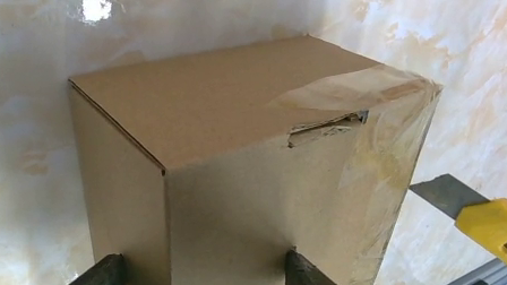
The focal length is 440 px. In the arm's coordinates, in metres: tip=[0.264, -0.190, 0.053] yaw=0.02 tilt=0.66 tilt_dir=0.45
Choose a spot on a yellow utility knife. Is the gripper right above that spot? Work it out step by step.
Yellow utility knife: pixel (506, 230)
Spot straight below the gripper: (204, 265)
Gap right in the picture ≈ 0.093 m
Gap up in the picture ≈ 0.005 m
Picture right, in the arm's axes = (cos(yaw), sin(yaw)) = (cos(0.02), sin(0.02)) = (1.000, 0.020)
Picture up, in the arm's axes = (-sin(yaw), cos(yaw)) = (-0.020, 1.000)
Move = gap right * picture right + gap up * picture up = 0.093 * (1.000, 0.020) + 0.005 * (-0.020, 1.000) = (0.093, 0.007) m
Goal = tip + move = (0.264, -0.190) + (0.093, 0.007) = (0.357, -0.183) m
Length of the move = sqrt(0.093^2 + 0.007^2) = 0.093 m
Lined up (within 0.02 m)? 0.093 >= 0.02, so no
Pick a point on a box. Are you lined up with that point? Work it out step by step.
Box: pixel (232, 157)
Spot straight below the gripper: (204, 265)
Gap right in the picture ≈ -0.005 m (as if seen from straight overhead; perspective puts the point's pixel right of the landing spot)
Gap up in the picture ≈ 0.051 m
Picture right, in the arm's axes = (cos(yaw), sin(yaw)) = (cos(0.02), sin(0.02)) = (1.000, 0.020)
Picture up, in the arm's axes = (-sin(yaw), cos(yaw)) = (-0.020, 1.000)
Move = gap right * picture right + gap up * picture up = -0.005 * (1.000, 0.020) + 0.051 * (-0.020, 1.000) = (-0.006, 0.051) m
Goal = tip + move = (0.264, -0.190) + (-0.006, 0.051) = (0.258, -0.139) m
Length of the move = sqrt((-0.006)^2 + 0.051^2) = 0.051 m
Lined up (within 0.02 m)? 0.051 >= 0.02, so no
